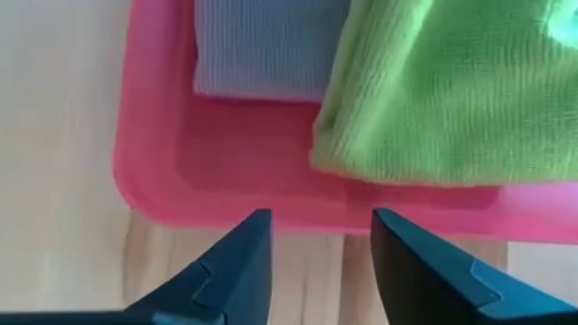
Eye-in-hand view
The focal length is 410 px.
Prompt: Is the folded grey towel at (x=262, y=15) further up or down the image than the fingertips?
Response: up

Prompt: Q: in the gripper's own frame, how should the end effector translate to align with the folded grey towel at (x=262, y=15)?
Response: 1 inch left; 2 inches up

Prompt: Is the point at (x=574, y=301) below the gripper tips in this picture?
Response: yes

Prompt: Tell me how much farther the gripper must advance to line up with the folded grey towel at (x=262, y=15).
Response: around 4 inches

